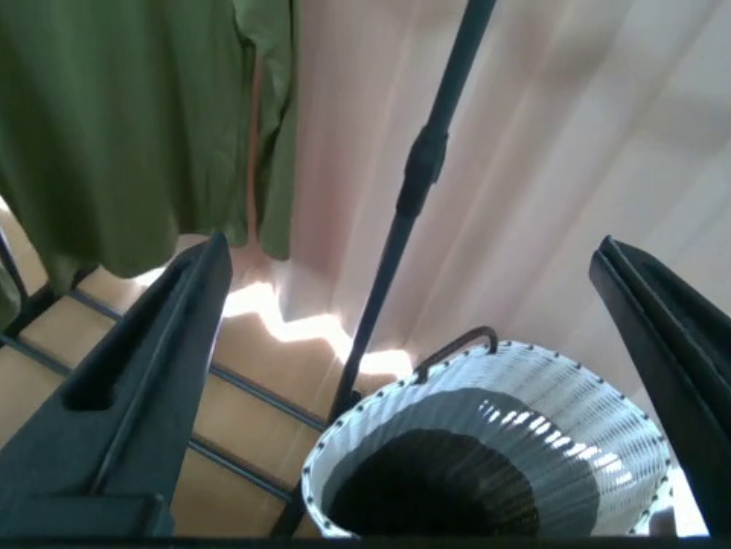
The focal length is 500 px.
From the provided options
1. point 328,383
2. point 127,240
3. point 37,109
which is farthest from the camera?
point 328,383

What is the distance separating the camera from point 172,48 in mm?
629

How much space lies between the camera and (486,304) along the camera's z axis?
35.93 inches

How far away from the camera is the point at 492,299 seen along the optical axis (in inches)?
35.41

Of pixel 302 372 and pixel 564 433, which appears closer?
pixel 564 433

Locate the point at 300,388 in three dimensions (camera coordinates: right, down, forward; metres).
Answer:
(-0.140, 0.246, 1.078)

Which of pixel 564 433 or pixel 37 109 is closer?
pixel 37 109

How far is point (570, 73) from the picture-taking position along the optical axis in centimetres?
58.2

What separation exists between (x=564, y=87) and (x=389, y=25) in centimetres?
23.2

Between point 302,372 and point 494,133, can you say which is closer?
point 494,133

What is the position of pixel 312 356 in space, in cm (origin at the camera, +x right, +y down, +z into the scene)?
(-11.8, 18.4, 112.6)

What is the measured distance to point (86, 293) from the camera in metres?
1.122

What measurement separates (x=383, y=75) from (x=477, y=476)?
71.7cm

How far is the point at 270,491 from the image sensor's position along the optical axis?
0.946m

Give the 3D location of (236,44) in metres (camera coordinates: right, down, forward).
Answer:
(-0.171, -0.306, 0.660)

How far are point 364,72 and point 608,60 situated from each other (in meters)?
0.307

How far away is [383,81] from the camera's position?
2.219 ft

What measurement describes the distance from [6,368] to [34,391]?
0.077 metres

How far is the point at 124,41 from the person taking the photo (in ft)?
1.897

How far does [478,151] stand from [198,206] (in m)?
0.477

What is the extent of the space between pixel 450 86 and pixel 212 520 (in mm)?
861

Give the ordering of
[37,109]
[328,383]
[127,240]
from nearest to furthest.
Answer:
[37,109], [127,240], [328,383]

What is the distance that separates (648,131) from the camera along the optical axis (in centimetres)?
59.9
